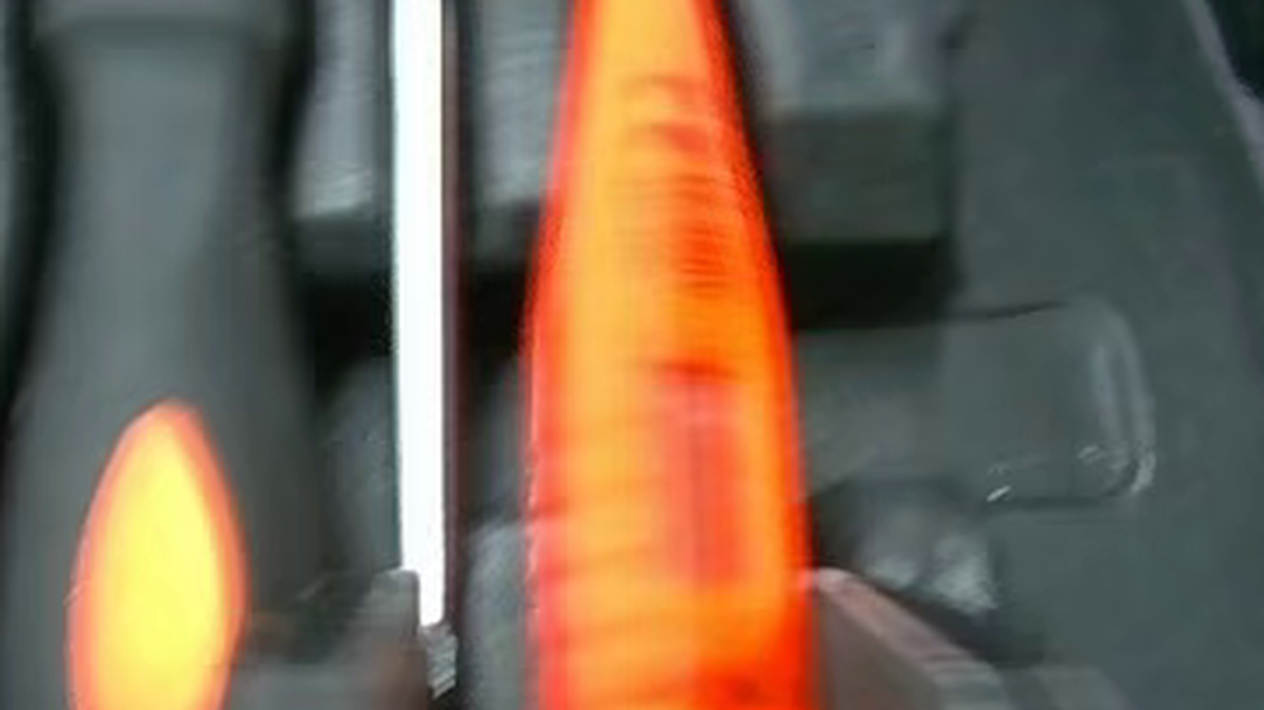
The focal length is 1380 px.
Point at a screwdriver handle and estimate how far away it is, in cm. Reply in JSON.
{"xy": [162, 484], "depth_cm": 10.4}
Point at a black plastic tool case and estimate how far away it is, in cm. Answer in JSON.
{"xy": [1213, 131], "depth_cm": 13.1}
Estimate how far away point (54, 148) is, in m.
0.119
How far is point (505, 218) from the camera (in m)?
0.119
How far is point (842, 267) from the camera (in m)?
0.122
